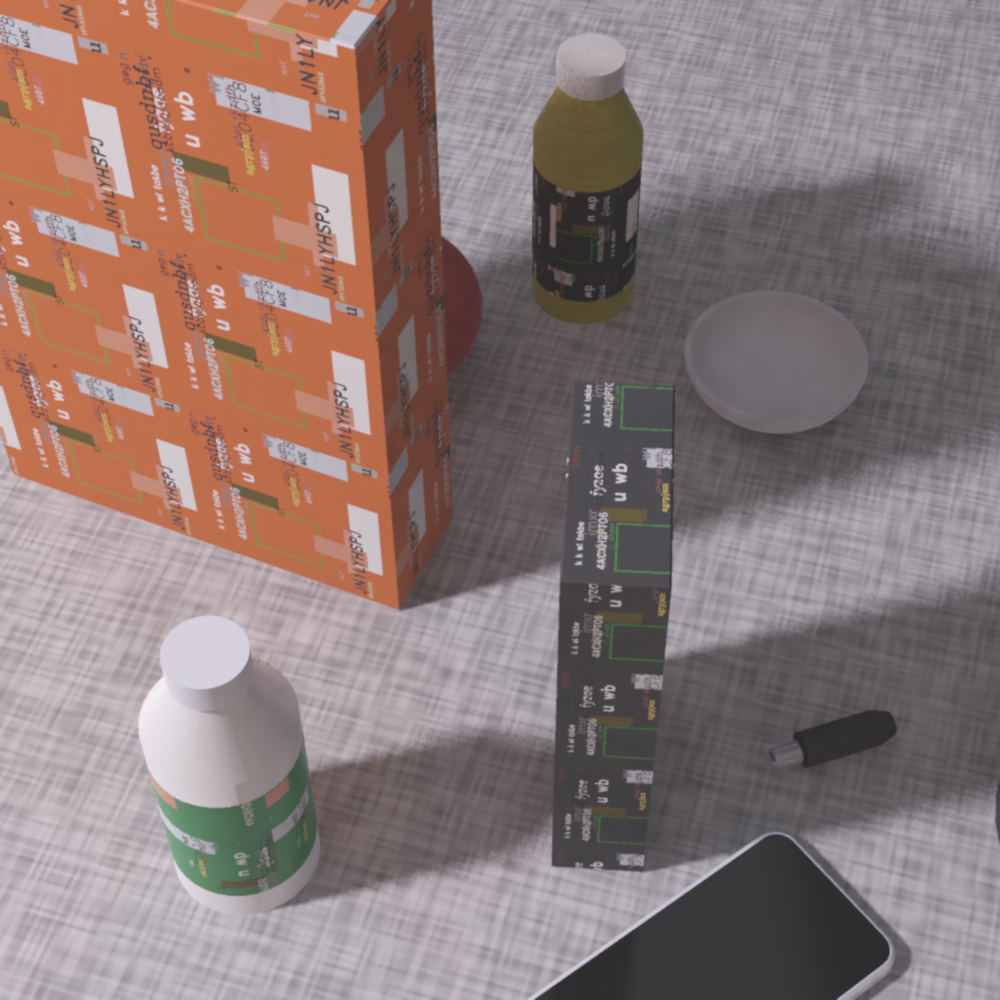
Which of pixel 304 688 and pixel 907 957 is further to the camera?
pixel 304 688

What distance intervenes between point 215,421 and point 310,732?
13.1 cm

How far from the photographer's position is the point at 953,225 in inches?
38.19

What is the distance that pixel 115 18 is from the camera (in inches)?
24.67

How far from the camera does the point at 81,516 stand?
853 millimetres

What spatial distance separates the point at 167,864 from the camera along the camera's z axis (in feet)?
2.44

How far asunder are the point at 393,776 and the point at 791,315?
301 millimetres

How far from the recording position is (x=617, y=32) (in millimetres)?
1072

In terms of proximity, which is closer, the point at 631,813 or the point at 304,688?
the point at 631,813

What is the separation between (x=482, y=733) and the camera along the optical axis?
77.9 centimetres

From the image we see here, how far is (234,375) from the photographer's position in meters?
0.74

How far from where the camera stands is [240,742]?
654 millimetres

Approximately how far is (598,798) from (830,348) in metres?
0.29

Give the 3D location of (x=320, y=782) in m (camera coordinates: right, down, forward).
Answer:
(-0.071, 0.112, 0.765)

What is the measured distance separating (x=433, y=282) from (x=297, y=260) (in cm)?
6.9

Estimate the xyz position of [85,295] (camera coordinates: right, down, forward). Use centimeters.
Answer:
(-16.0, -7.9, 74.5)

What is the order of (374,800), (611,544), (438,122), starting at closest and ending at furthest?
(611,544) → (374,800) → (438,122)
